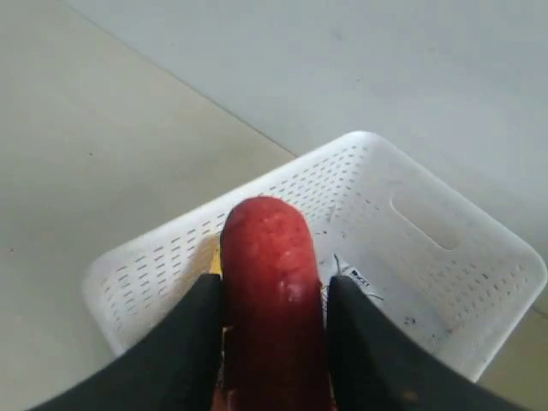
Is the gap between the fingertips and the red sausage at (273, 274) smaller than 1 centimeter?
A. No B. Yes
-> A
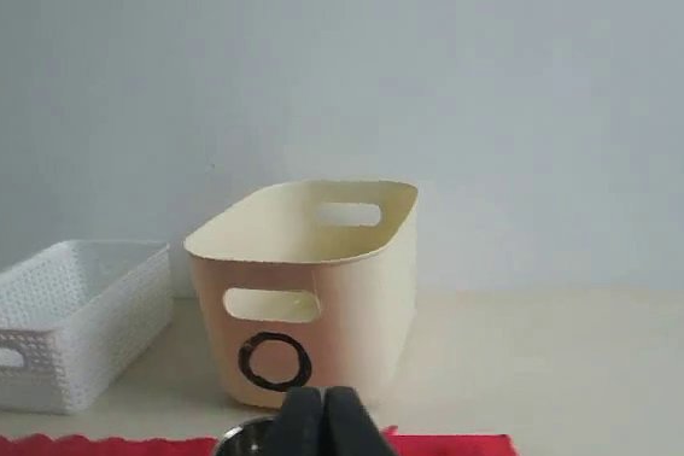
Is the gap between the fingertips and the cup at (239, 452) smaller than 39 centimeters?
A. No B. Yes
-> B
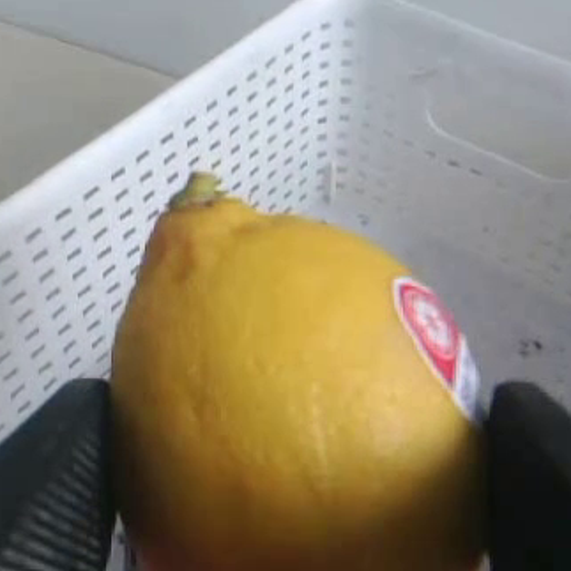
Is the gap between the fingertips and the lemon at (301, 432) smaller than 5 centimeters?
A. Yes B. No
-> A
